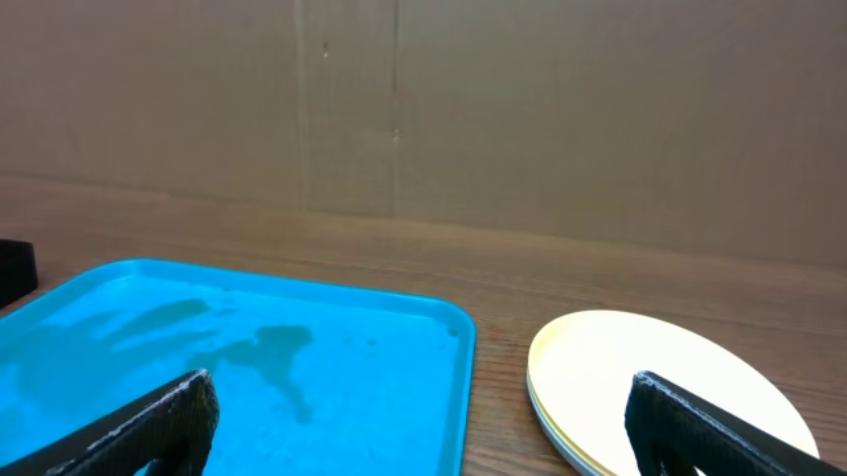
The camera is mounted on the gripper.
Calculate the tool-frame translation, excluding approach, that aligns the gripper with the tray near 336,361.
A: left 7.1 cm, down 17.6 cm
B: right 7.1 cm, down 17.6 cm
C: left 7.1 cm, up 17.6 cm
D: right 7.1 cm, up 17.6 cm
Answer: A
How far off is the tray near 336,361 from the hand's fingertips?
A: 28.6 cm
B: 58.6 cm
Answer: A
